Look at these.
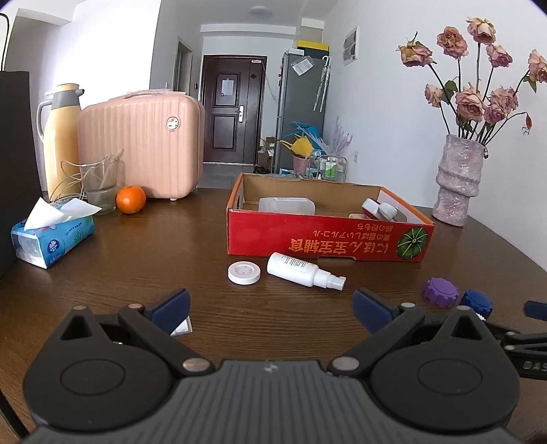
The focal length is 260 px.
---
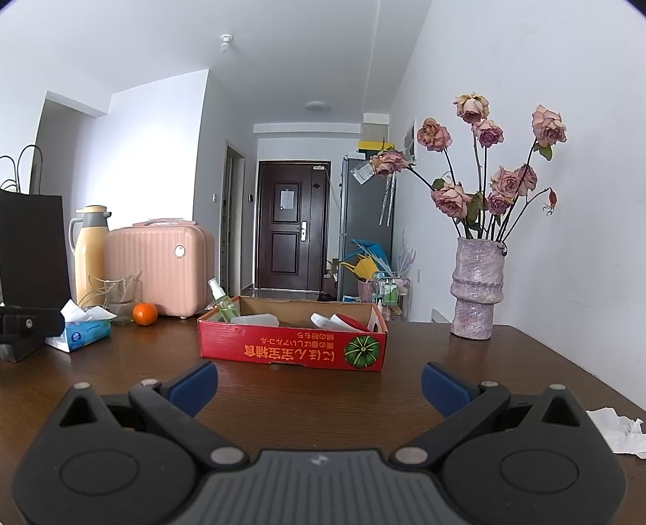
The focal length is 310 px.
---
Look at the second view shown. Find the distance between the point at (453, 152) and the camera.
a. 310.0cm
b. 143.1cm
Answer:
b
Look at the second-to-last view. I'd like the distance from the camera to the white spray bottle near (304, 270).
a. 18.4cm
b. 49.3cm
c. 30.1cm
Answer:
c
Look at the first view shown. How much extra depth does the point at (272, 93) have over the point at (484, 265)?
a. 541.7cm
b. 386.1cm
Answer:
b
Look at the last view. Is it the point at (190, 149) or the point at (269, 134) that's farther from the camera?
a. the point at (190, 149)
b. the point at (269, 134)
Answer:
b
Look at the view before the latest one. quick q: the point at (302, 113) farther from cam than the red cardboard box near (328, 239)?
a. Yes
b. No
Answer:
a
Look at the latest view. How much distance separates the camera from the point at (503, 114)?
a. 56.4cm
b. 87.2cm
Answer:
b
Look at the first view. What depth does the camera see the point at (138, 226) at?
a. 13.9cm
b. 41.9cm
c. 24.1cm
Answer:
b
